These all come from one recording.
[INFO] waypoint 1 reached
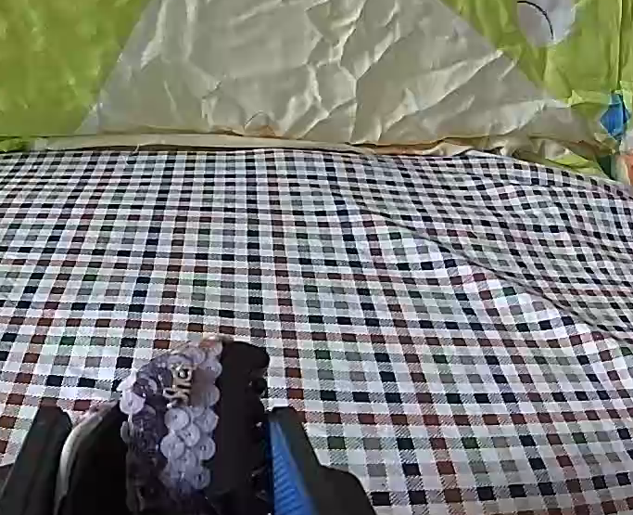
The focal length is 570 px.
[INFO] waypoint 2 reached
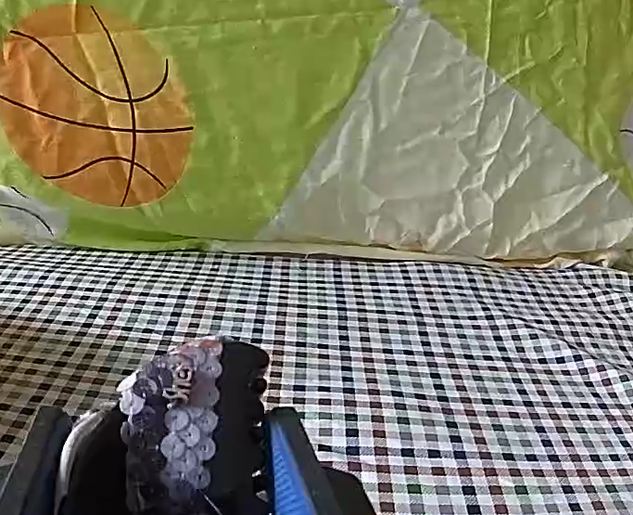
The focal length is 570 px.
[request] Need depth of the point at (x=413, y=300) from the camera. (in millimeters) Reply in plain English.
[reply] In this image, the depth of the point at (x=413, y=300) is roughly 419 millimeters.
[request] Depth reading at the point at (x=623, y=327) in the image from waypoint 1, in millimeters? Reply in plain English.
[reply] The depth of the point at (x=623, y=327) in the image from waypoint 1 is 287 millimeters.
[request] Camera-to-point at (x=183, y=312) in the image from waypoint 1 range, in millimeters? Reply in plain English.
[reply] The camera is separated from the point at (x=183, y=312) in the image from waypoint 1 by 248 millimeters.
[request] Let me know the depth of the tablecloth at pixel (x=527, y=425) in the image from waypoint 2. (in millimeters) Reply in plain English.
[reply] The camera depth at the tablecloth at pixel (x=527, y=425) in the image from waypoint 2 is 290 millimeters.
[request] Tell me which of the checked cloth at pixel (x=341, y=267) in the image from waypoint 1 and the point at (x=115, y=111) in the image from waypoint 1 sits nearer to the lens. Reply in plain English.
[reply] Of the point at (x=115, y=111) in the image from waypoint 1 and the checked cloth at pixel (x=341, y=267) in the image from waypoint 1, the one nearer the lens is the checked cloth at pixel (x=341, y=267) in the image from waypoint 1.
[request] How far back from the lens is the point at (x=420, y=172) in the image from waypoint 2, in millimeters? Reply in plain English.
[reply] The camera is separated from the point at (x=420, y=172) in the image from waypoint 2 by 448 millimeters.
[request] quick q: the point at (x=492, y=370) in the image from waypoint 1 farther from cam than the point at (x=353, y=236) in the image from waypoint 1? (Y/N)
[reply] N.
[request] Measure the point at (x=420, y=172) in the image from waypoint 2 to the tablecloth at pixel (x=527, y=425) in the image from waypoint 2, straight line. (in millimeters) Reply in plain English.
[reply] The tablecloth at pixel (x=527, y=425) in the image from waypoint 2 lies at a distance from the point at (x=420, y=172) in the image from waypoint 2 of about 223 millimeters.
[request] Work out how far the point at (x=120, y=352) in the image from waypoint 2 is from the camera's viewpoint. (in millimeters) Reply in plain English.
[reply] The camera is separated from the point at (x=120, y=352) in the image from waypoint 2 by 319 millimeters.
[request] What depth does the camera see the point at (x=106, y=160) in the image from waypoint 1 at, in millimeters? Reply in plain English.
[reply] The point at (x=106, y=160) in the image from waypoint 1 sits 381 millimeters from the camera.
